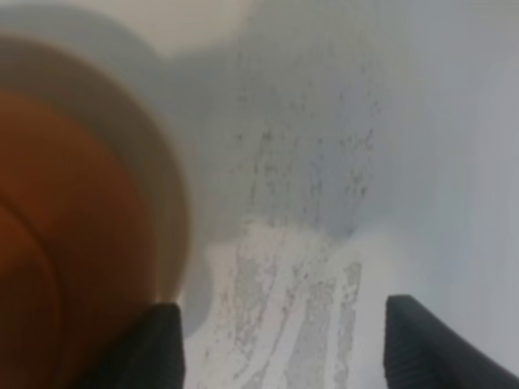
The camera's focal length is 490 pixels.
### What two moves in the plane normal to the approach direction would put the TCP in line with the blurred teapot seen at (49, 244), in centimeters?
4.9 cm left and 2.5 cm up

